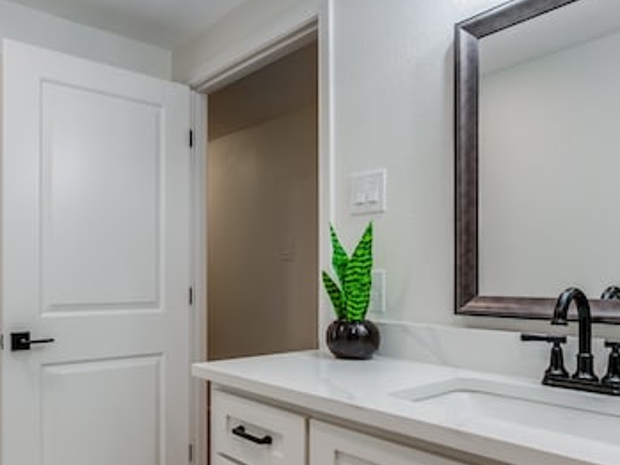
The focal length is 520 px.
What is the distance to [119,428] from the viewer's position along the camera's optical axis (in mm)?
2040

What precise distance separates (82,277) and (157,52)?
3.93 ft

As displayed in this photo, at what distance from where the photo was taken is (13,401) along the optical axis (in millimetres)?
1731

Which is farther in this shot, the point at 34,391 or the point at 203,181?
the point at 203,181

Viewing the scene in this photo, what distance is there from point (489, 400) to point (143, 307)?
145 centimetres

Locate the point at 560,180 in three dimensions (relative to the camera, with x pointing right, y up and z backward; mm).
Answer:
(559, 113, -1350)

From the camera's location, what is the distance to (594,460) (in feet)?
2.33

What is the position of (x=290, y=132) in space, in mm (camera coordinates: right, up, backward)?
(-167, 693, -3774)

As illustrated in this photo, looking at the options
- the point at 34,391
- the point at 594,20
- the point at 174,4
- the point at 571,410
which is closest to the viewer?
the point at 571,410

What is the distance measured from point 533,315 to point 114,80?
1758 millimetres

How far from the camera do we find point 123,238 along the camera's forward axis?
6.94 ft

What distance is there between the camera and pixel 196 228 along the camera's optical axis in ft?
7.93

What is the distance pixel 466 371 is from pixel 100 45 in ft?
6.58

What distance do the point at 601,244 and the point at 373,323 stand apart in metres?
0.57

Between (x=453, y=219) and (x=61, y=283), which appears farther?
(x=61, y=283)

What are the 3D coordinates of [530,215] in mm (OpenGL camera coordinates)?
(512, 34, -1386)

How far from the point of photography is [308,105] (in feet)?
11.9

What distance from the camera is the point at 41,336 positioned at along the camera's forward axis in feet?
5.99

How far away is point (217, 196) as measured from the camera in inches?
174

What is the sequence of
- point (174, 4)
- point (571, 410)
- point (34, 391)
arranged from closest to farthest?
point (571, 410), point (34, 391), point (174, 4)

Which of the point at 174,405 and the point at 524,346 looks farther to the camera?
the point at 174,405

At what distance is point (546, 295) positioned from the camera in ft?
4.37

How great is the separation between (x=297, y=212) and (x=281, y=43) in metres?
1.73
